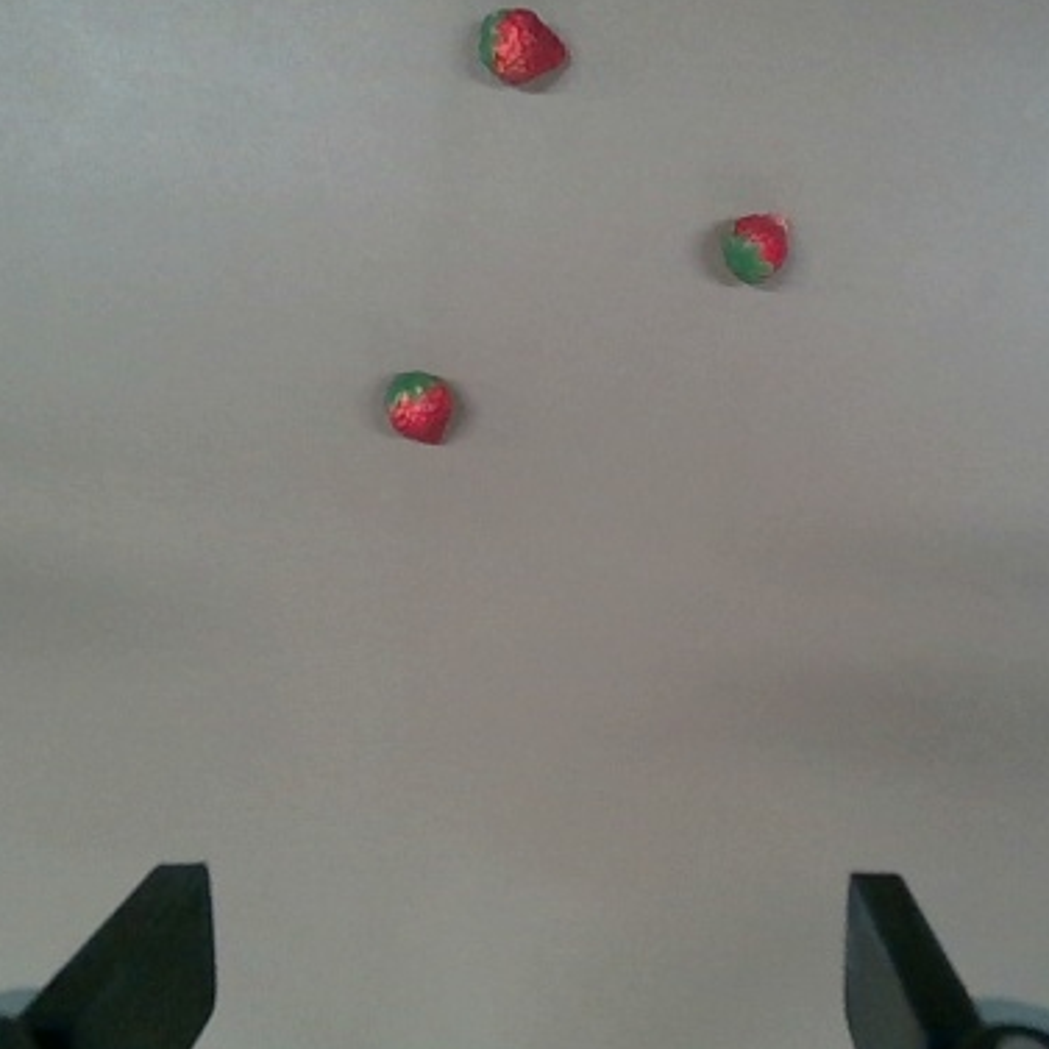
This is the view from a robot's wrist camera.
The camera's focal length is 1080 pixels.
<question>How much is the width of the strawberry near (x=521, y=48)? (in centimeters)</question>
<answer>Roughly 3.4 centimeters</answer>
<question>Report the depth value at the strawberry near (x=521, y=48). (in centimeters)</question>
<answer>Roughly 49.2 centimeters</answer>
